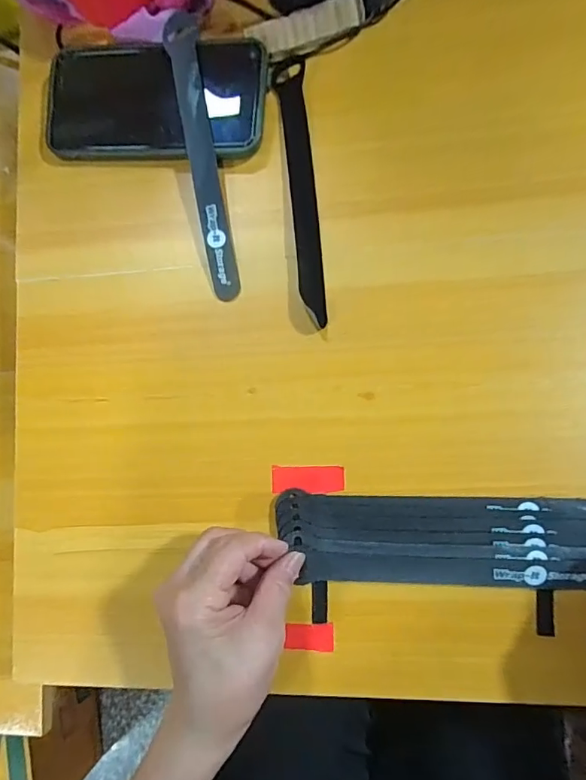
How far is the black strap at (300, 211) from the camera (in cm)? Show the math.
Edges: (289, 64), (317, 329)
Actual size ≈ 18.6 cm
Apparent size = √((317 − 289)² + (329 − 64)²) = 266 px
Focal length ≈ 490 px
Depth = focal length × actual size / apparent size = 490 × 18.6 / 266 = 34.3 cm
